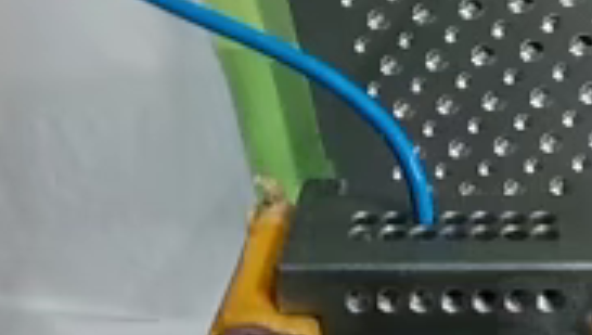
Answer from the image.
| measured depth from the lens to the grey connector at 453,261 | 109 millimetres |
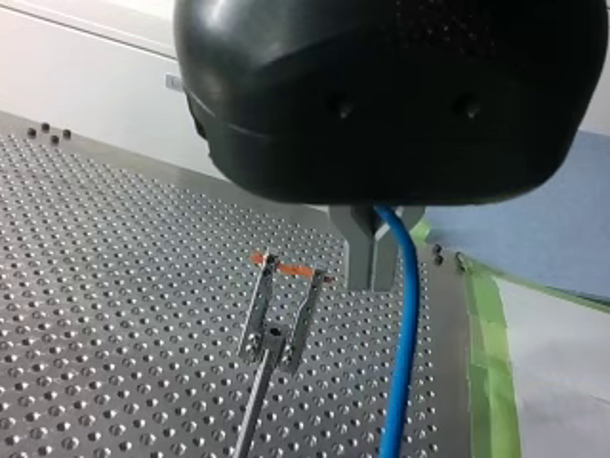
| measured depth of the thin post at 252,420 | 316 millimetres |
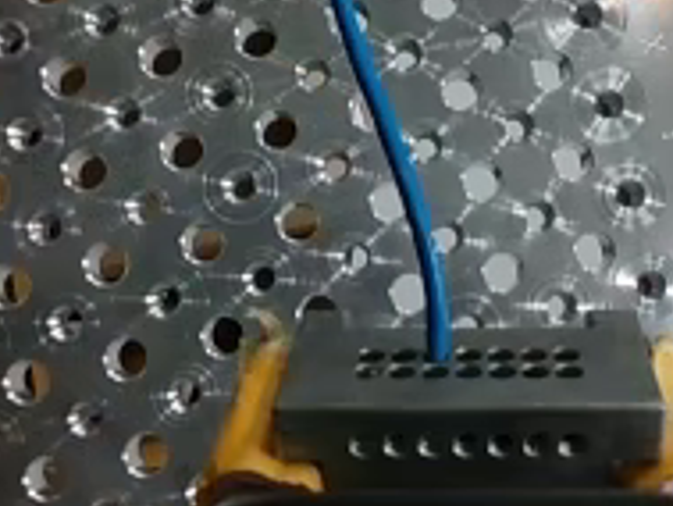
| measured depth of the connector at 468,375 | 109 millimetres |
